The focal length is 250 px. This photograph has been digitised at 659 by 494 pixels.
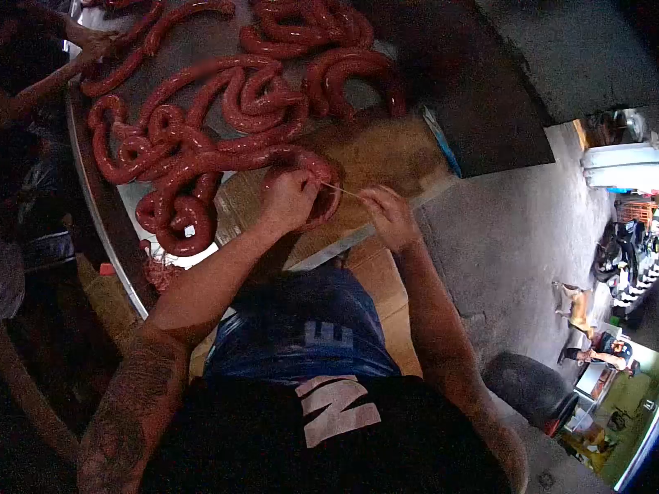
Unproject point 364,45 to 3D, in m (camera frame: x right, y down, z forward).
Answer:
(0.101, -0.532, 0.504)

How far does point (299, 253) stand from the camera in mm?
518

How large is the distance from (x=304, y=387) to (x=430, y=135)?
24.16 inches

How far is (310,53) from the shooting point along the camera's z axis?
0.484 m

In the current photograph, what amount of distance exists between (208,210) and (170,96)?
0.316 m

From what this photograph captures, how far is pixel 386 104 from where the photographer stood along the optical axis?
52.9 cm

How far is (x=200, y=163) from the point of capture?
0.448 meters

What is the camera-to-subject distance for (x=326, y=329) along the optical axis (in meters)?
0.323

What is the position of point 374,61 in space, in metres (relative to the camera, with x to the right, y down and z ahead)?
(0.122, -0.473, 0.510)

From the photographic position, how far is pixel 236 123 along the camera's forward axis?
468mm

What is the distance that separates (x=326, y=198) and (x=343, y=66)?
347 mm

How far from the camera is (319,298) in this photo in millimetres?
523

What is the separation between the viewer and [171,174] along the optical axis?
432 mm

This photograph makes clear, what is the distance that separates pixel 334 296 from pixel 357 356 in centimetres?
23.5

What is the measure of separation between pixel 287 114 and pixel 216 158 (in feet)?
0.579

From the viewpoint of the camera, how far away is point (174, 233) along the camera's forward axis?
458 mm

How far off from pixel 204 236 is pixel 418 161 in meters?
0.515

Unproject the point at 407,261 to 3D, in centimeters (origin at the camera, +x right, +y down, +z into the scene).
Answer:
(12.6, 2.2, 39.7)
